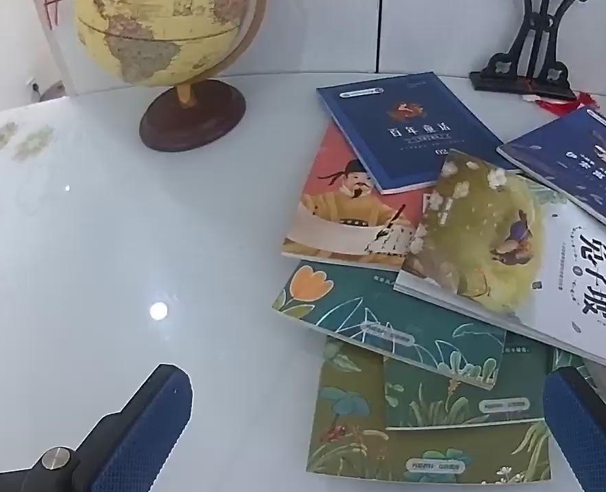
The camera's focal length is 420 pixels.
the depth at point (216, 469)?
261mm
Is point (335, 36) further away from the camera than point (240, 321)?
Yes
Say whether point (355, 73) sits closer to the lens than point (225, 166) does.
No
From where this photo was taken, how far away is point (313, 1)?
473mm
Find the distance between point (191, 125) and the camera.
472mm
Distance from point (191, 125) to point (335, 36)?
221mm
